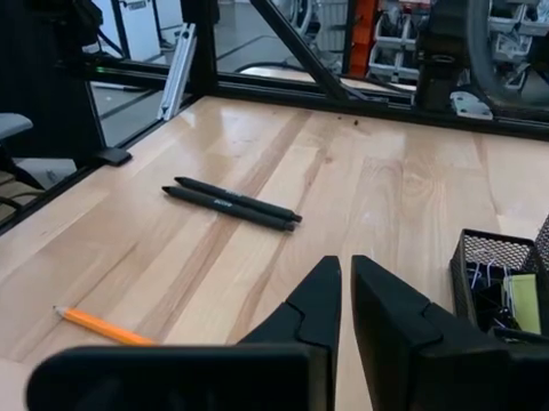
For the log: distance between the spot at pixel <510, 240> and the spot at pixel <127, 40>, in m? 3.270 m
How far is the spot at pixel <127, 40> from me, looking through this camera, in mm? 2960 mm
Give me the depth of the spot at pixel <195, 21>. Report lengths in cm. 55.1 cm
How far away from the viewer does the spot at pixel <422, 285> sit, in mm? 274 mm
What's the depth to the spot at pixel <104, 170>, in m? 0.417 m
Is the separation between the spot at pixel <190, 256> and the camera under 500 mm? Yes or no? Yes
